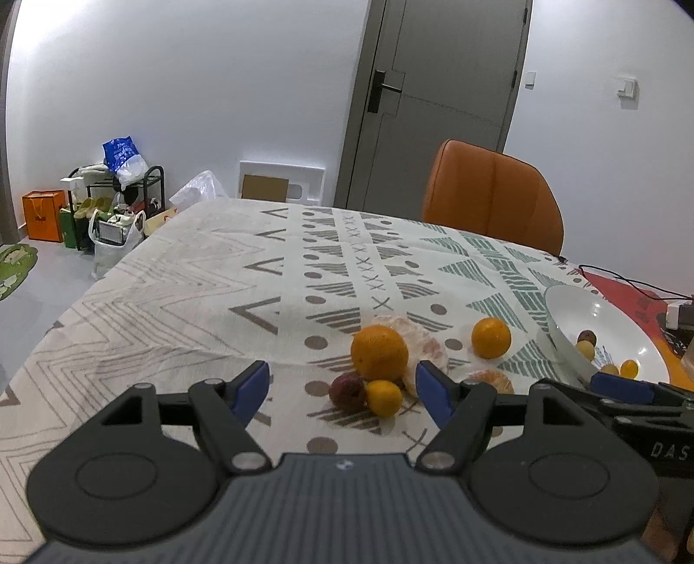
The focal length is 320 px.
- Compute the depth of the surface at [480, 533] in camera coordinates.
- Roughly 38 mm.
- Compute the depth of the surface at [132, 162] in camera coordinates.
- Roughly 1383 mm.
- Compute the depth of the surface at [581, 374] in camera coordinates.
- Roughly 248 mm.
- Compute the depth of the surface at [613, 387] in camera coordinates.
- Roughly 165 mm.
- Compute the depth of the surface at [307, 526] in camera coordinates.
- Roughly 42 mm.
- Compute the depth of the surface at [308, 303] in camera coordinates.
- Roughly 287 mm.
